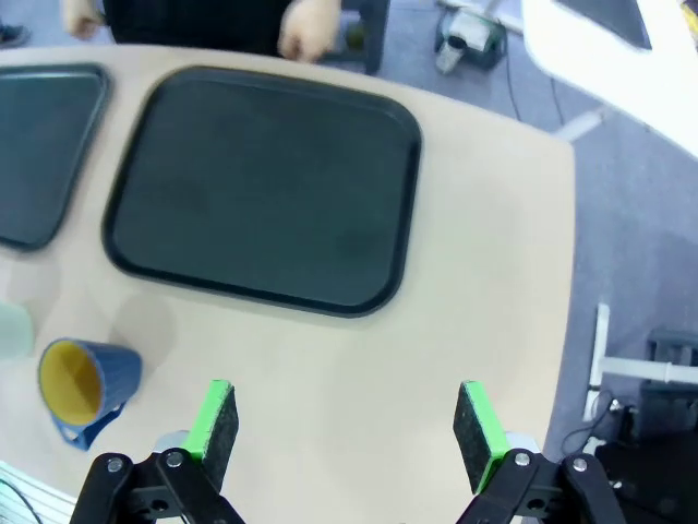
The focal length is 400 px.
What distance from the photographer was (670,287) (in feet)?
4.88

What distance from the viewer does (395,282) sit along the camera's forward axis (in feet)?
1.39

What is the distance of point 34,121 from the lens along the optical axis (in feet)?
1.28

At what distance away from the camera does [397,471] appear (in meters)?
0.42

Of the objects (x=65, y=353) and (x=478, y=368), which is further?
(x=478, y=368)

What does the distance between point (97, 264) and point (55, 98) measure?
10.25 inches

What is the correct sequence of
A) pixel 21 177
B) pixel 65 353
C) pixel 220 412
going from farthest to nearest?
pixel 21 177 > pixel 65 353 > pixel 220 412

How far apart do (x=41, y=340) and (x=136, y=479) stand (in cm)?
43.0

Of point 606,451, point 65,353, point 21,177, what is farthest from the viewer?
point 606,451

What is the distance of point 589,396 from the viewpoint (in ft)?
4.40

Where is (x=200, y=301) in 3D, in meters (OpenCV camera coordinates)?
(-0.161, 0.031, 0.405)

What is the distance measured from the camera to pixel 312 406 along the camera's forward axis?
1.348 feet

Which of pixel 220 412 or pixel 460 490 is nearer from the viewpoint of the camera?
pixel 220 412

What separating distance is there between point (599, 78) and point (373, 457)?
27.80 inches

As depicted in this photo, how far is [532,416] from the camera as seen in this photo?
1.460ft

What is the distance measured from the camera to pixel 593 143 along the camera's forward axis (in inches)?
58.45

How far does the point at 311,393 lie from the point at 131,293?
0.23 meters

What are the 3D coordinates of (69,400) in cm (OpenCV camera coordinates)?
(-26.7, 12.1, 29.4)

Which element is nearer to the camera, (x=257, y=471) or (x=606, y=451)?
(x=257, y=471)

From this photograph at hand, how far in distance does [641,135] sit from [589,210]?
2.275 ft

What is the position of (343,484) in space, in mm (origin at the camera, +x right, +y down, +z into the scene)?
(-7, 240, 406)

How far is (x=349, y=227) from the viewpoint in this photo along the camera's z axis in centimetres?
43.3

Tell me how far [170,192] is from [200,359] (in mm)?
190
